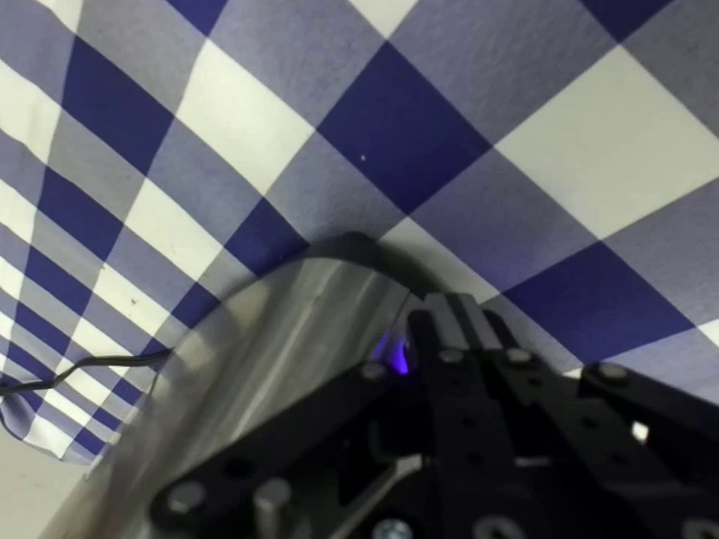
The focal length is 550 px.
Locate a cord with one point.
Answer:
(85,362)

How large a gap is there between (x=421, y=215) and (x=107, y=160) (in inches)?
5.85

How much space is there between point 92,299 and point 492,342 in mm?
285

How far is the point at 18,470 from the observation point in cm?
83.7

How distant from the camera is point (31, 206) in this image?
298 mm

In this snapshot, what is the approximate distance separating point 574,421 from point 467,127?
4.03 inches

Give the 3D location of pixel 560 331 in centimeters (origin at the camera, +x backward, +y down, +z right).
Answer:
(-21.0, 2.3, 7.6)

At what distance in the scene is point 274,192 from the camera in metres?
0.221

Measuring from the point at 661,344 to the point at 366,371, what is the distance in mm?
132

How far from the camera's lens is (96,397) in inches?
18.01

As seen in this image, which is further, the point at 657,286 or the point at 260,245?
the point at 260,245

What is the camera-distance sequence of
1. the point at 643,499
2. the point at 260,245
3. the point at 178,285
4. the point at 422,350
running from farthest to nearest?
the point at 178,285 > the point at 260,245 > the point at 422,350 > the point at 643,499

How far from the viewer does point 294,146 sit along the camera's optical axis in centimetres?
20.3

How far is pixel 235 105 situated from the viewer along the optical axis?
0.201 m

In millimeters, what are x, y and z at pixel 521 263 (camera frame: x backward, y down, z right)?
(-198, -2, 58)

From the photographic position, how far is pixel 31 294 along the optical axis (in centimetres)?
37.5

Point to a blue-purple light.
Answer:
(400, 358)

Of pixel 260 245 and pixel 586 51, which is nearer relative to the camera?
pixel 586 51

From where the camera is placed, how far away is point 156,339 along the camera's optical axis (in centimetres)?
34.5
